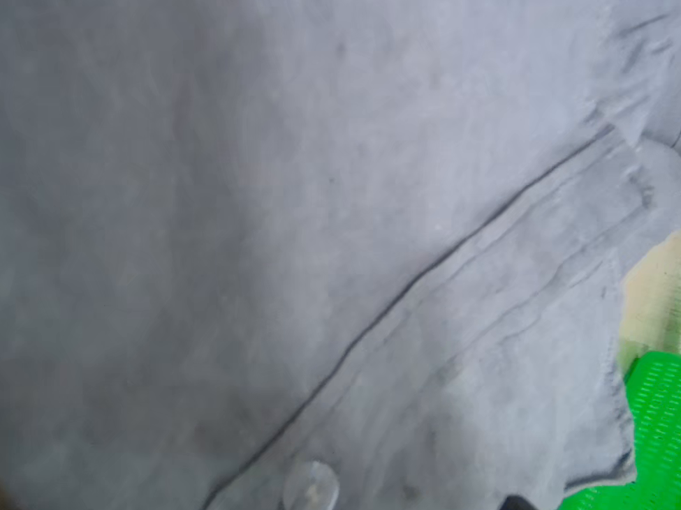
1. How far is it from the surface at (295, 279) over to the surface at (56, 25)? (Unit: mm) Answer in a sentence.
Taking depth into account, the surface at (295, 279) and the surface at (56, 25) are 55 mm apart.
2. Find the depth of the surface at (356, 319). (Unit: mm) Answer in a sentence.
The scene depth at the surface at (356, 319) is 107 mm.
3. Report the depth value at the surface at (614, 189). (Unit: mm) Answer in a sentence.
The camera sees the surface at (614, 189) at a depth of 160 mm.
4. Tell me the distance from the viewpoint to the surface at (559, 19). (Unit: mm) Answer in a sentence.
As far as I can tell, the surface at (559, 19) is 125 mm from the camera.
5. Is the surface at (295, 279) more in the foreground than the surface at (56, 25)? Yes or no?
No
